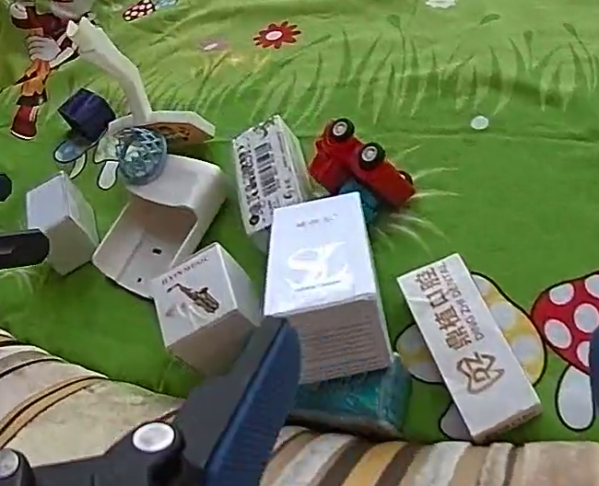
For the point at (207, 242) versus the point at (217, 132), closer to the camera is the point at (207, 242).
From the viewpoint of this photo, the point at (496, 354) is 21 centimeters away.
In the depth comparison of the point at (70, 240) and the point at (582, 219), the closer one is the point at (582, 219).
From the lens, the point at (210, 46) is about 44 centimeters away.
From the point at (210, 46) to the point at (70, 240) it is 20 centimeters.
